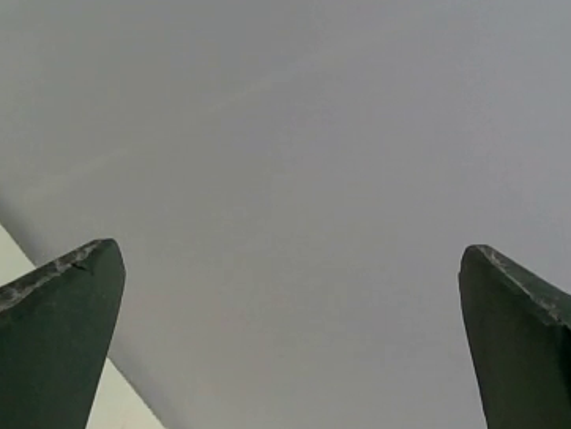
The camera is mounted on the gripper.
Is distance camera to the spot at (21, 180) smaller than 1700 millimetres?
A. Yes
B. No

A.

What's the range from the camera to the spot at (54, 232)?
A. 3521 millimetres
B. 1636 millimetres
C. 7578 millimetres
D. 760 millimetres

D.

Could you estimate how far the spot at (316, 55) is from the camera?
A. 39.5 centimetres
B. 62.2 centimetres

B.

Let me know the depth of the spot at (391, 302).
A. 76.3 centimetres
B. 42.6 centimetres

A.

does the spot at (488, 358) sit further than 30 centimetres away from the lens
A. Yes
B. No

B.

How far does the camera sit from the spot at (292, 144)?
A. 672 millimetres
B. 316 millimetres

A.

